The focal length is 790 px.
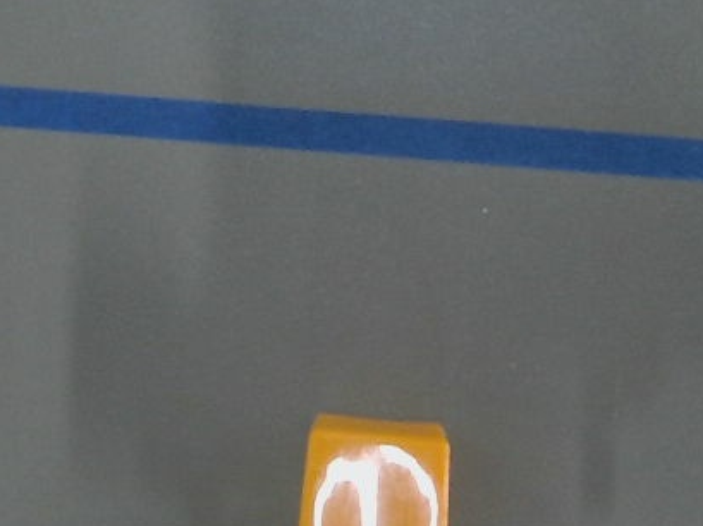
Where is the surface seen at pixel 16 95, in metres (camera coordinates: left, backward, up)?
(0.081, -0.193, 0.040)

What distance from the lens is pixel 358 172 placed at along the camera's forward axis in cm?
19.1

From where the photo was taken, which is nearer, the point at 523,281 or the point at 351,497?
the point at 351,497

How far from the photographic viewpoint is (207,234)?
192 millimetres

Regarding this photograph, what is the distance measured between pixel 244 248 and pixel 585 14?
0.10m

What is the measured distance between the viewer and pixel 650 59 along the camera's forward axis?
0.621 feet

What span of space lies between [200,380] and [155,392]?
1.1cm

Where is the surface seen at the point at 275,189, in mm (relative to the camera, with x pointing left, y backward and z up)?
(18, -191, 18)

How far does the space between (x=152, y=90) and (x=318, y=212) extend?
0.05m

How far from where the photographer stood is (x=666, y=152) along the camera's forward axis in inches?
7.45

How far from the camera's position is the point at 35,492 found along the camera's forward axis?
0.633ft

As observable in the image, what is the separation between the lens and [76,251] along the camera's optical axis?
0.19 meters

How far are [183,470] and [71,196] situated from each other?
0.07m

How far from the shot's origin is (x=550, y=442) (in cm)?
19.0

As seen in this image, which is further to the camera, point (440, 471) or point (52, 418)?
point (52, 418)

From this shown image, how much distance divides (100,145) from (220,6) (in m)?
0.04

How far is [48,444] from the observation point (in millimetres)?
193

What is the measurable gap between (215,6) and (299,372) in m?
0.09

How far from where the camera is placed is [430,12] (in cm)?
19.0

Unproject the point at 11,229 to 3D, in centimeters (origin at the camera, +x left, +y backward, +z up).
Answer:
(8.2, -19.3, 0.8)

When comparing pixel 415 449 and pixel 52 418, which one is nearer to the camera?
pixel 415 449
